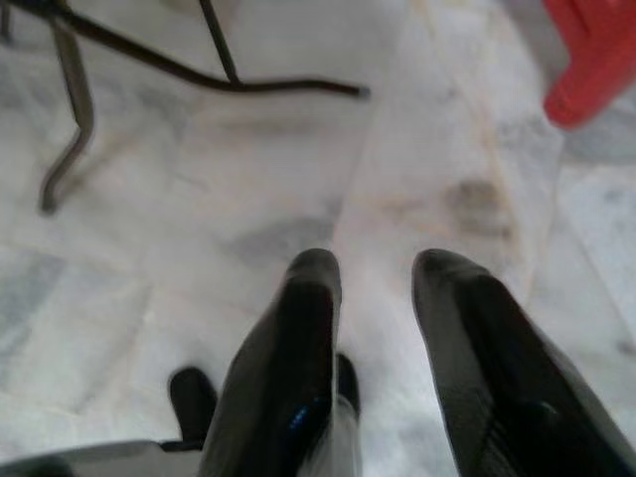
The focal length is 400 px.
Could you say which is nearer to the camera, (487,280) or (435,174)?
(487,280)

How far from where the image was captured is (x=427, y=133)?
717mm

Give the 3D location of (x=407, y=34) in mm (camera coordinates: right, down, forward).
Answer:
(181, -389, 781)

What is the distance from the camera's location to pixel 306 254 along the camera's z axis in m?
0.088

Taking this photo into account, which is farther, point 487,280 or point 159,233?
point 159,233

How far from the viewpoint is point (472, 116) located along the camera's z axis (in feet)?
2.349

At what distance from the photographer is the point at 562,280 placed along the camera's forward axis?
2.117 ft

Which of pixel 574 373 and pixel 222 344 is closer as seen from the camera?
pixel 574 373

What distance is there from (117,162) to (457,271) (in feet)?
2.776

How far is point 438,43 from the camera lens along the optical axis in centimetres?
76.4

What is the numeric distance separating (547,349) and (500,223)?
2.192 feet

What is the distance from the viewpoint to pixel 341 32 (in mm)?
816

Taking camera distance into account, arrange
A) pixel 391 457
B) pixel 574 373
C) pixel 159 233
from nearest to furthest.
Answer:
pixel 574 373, pixel 391 457, pixel 159 233

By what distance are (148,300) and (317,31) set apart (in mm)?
635

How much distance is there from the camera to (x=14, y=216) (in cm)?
79.2

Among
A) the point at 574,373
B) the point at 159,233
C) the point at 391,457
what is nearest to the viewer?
the point at 574,373

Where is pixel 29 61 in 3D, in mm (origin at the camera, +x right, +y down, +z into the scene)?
(-638, -376, 876)

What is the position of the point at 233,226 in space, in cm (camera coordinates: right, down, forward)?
(-15.1, -0.9, 71.6)

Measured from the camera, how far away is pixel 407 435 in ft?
2.020

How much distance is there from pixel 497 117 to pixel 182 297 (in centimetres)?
64.9

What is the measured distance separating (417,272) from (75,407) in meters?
0.793

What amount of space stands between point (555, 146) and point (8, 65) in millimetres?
1143

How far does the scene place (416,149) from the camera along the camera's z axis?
713mm
